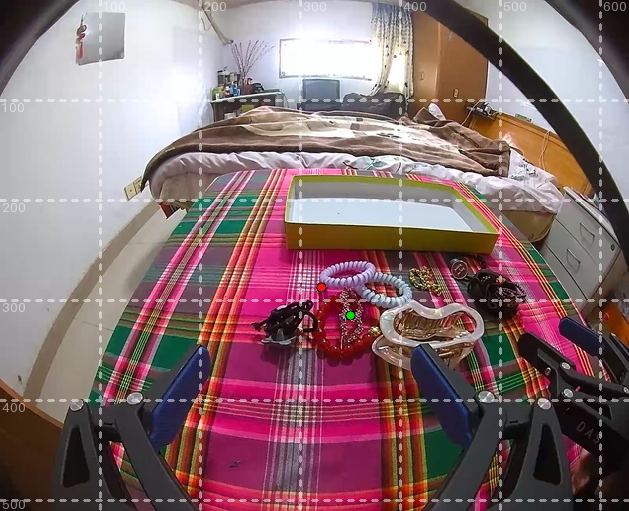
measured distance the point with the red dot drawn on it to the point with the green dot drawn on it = 5.0 cm
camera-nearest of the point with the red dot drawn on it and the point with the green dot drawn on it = the point with the green dot drawn on it
